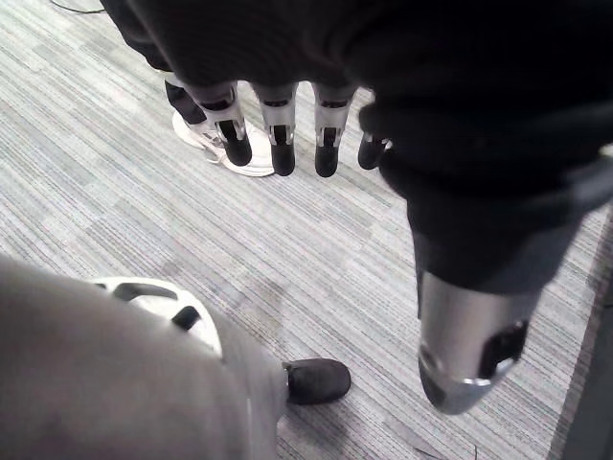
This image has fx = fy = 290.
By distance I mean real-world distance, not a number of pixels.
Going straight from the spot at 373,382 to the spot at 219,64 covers 55.4 cm.
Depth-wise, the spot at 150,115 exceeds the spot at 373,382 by 22.3 cm.
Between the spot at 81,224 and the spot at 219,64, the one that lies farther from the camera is the spot at 81,224.
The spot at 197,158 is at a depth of 70.2 cm.
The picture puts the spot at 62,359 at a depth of 11.0 cm.
